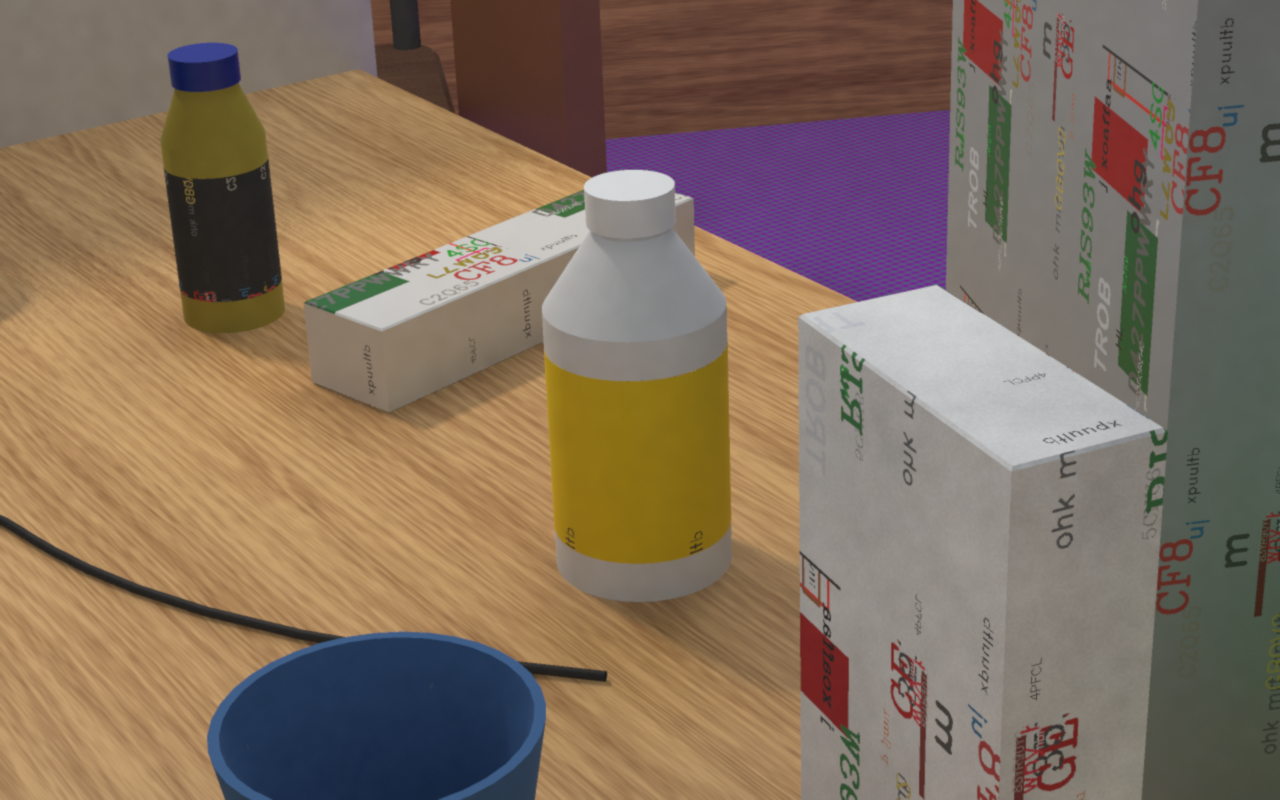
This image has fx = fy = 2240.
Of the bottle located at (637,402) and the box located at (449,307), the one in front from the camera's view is the bottle.
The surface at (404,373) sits 0.914 m from the camera.
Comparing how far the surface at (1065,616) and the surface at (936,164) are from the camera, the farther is the surface at (936,164).
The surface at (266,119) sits 1.274 m from the camera.
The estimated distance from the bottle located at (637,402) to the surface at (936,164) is 2.579 m.
